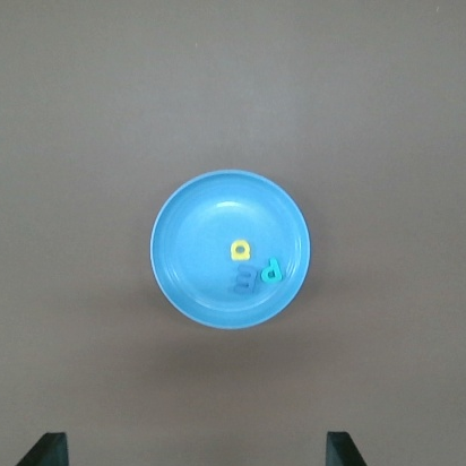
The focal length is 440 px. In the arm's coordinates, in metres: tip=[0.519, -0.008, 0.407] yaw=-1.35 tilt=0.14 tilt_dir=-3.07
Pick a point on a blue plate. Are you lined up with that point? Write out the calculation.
Blue plate: pixel (229, 243)
Spot straight below the gripper: (224, 252)
Error right in the image ≈ 0.006 m
Error up in the image ≈ 0.012 m
Image right, in the arm's axes = (cos(yaw), sin(yaw)) = (cos(-1.35), sin(-1.35)) = (0.219, -0.976)
Image up, in the arm's axes = (-sin(yaw), cos(yaw)) = (0.976, 0.219)
Move = error right × image right + error up × image up = 0.006 × (0.219, -0.976) + 0.012 × (0.976, 0.219) = (0.013, -0.003) m
Goal = tip + move = (0.519, -0.008) + (0.013, -0.003) = (0.532, -0.011) m
Distance to move = √(0.013² + (-0.003)²) = 0.013 m
Lined up (within 0.02 m)? 0.013 < 0.02, so yes
